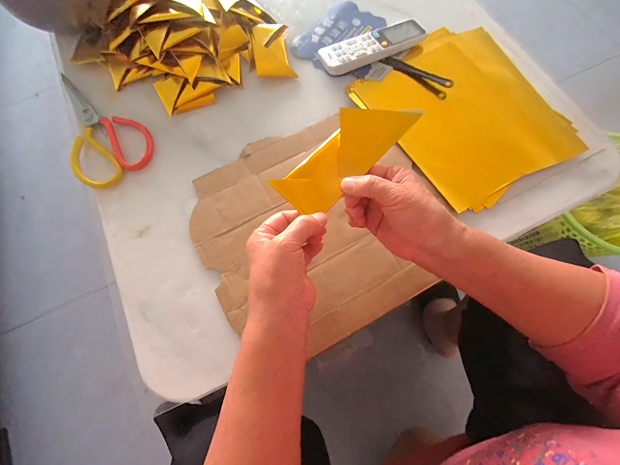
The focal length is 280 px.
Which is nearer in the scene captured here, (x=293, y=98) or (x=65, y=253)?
(x=293, y=98)

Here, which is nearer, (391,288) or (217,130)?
(391,288)

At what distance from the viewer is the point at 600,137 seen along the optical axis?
398 mm

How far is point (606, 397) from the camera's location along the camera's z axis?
25.9cm

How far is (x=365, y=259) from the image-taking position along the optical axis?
0.35 meters

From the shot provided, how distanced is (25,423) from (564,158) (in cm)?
121.5

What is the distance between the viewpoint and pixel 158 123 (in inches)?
16.37

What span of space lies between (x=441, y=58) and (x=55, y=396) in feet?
3.80

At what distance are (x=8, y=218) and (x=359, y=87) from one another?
109.4cm

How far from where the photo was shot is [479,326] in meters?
0.40

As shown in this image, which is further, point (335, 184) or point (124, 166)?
point (124, 166)

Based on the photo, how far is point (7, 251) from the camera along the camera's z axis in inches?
32.03

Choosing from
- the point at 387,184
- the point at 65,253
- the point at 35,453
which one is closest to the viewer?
the point at 387,184

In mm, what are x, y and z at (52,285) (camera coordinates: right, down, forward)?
(-777, 163, 841)

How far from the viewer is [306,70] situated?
1.477 ft

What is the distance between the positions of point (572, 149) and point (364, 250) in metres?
0.32

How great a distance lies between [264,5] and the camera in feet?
1.65

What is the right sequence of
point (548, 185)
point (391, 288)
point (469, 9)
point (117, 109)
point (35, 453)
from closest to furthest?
1. point (391, 288)
2. point (548, 185)
3. point (117, 109)
4. point (469, 9)
5. point (35, 453)

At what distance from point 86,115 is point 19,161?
2.652ft

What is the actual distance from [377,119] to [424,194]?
9.3 centimetres

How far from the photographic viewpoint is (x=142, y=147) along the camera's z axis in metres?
0.40

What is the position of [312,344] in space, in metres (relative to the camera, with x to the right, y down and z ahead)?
(0.003, 0.128, 0.317)

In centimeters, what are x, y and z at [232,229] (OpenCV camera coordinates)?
(-10.2, -0.4, 36.4)
